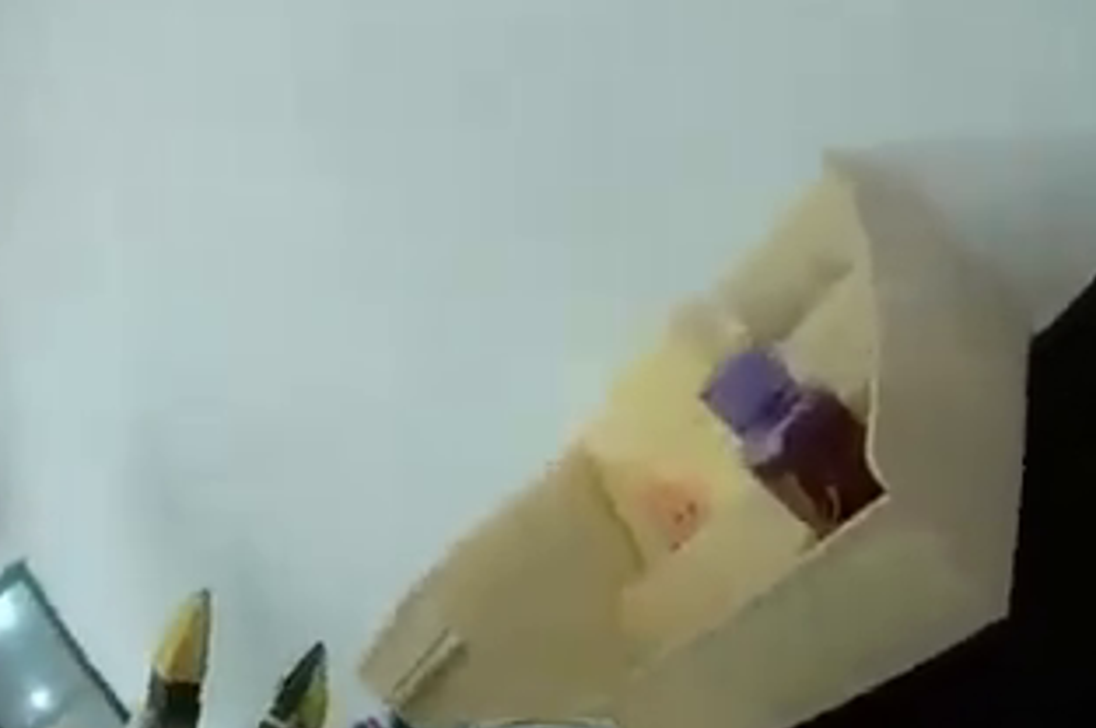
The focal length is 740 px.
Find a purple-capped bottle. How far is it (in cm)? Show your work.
Pixel: (800, 439)
Edges: (755, 475), (834, 395)
Size in the image = √((834 − 755)² + (475 − 395)²) = 112 px
Actual size ≈ 3.7 cm
Depth = focal length × actual size ÷ size in the image = 740 × 3.7 ÷ 112 = 24.4 cm
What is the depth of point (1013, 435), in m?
0.252
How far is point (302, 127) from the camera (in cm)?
53.2
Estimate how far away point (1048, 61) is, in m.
0.259
